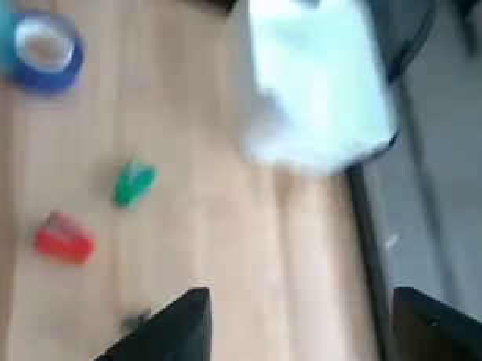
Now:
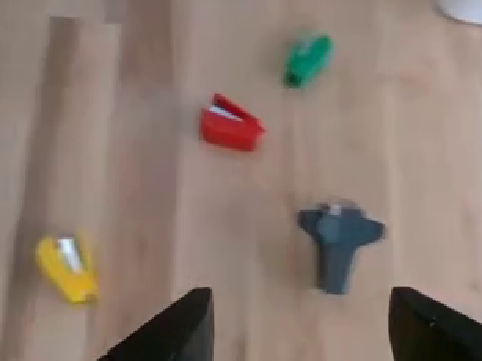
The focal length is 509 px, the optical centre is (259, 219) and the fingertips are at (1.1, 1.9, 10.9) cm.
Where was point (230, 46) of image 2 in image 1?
[66, 167]
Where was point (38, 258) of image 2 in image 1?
out of view
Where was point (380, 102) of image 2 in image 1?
[192, 221]
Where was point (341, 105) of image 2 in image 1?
[161, 223]
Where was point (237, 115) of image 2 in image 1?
[72, 230]
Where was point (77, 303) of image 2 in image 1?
out of view
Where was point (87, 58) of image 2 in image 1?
out of view
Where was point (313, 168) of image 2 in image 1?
[136, 277]
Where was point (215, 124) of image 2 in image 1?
[51, 238]
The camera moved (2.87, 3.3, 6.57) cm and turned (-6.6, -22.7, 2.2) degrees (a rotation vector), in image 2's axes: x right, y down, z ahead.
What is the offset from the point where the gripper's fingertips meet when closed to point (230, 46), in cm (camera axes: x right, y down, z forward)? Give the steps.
In image 1: (66, 167)
Lens distortion: small
Without the rotation = (66, 167) rotated by (6.6, 22.7, -2.2) degrees = (272, 115)
Disparity in y = 115 - 46 = 69 px
Pixels from centre = 115 - 219 = -104 px
Depth = (focal length · move down - pixels from centre · move ahead) / disparity = (509 · 3.3 - (-104) · 6.57) / 69 = (1679.7 - (-683.28)) / 69 = 2362.98 / 69 = 34.2 cm
Right of the camera = (x - centre x) · depth / focal length = (230 - 259) · 34.2 / 509 = -1.9 cm
Down from the camera = (y - centre y) · depth / focal length = (46 - 219) · 34.2 / 509 = -11.6 cm
From the fingertips = (right, down, depth) - fingertips = (-1.9, -11.6, 34.2) - (1.1, 1.9, 10.9) = (-3.0, -13.5, 23.3) cm
Between the fingers? no
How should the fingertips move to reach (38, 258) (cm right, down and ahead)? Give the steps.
In image 1: out of view, so can't triangulate
Estimated depth ≈ 26.3 cm
Right of the camera = (x - centre x) · depth / focal length = (38 - 259) · 26.3 / 509 = -11.4 cm
Down from the camera = (y - centre y) · depth / focal length = (258 - 219) · 26.3 / 509 = 2.0 cm
From the fingertips = (right, down, depth) - fingertips = (-11.4, 2.0, 26.3) - (1.1, 1.9, 10.9) = (-12.5, 0.1, 15.4) cm
Between the fingers? no
